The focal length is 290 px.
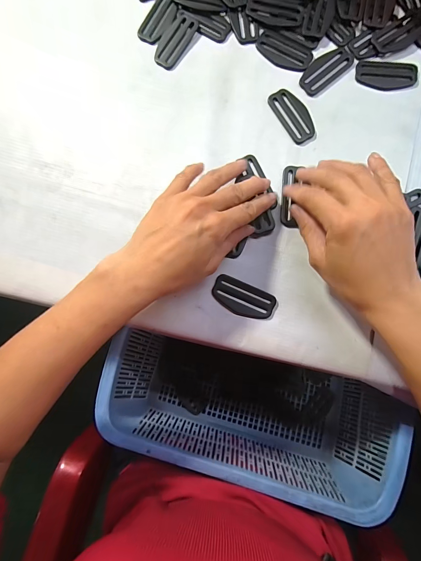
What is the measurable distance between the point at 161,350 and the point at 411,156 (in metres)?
0.398

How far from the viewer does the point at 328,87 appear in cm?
29.4

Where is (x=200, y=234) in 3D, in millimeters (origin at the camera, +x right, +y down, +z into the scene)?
(-8, -35, 219)

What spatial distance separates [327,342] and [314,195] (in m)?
0.132

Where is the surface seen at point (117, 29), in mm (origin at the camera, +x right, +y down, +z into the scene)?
(-102, -275, 316)

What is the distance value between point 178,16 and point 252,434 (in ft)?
1.731

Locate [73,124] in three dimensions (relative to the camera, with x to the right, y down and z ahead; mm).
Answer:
(-145, -165, 305)

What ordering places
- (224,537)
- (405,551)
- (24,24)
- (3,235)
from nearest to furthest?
(224,537) < (3,235) < (24,24) < (405,551)

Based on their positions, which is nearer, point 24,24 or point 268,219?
point 268,219

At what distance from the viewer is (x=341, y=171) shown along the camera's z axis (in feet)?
0.765

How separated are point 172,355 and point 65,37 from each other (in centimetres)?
42.2

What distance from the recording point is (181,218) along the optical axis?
221 mm

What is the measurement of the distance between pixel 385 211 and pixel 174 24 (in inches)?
11.66

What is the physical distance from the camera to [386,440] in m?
0.336

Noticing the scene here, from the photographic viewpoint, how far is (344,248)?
20.8cm

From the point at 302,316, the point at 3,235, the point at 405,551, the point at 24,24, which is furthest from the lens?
the point at 405,551

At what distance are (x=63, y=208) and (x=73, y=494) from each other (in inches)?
14.69

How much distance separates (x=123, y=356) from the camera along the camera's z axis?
36.4 centimetres

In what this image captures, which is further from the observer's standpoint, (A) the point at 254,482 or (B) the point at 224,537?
(A) the point at 254,482

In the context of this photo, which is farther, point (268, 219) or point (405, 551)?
point (405, 551)

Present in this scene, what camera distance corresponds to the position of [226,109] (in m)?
0.298

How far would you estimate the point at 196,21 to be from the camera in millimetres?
307

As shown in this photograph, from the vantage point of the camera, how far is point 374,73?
0.962 feet
